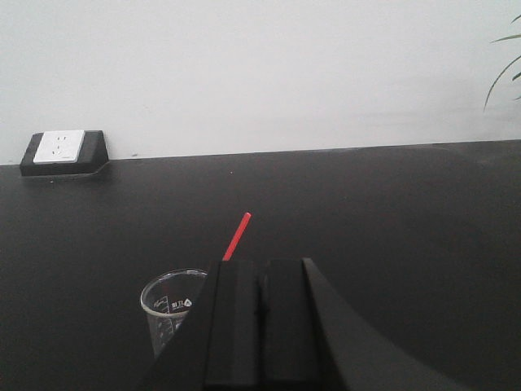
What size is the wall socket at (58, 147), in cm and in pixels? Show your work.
Physical size ≈ 8.8 cm
Edge pixels: (38, 147), (80, 147)
Size in pixels = 80 - 38 = 42 px
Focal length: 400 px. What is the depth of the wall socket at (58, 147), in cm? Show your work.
Depth = focal length * physical size / size in pixels = 400 * 8.8 / 42 = 83.8 cm
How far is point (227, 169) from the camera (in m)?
0.774
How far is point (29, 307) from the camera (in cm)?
41.7
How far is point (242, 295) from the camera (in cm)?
9.7
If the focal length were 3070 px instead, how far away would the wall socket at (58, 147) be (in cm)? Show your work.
Depth = focal length * physical size / size in pixels = 3070 * 8.8 / 42 = 643.2 cm
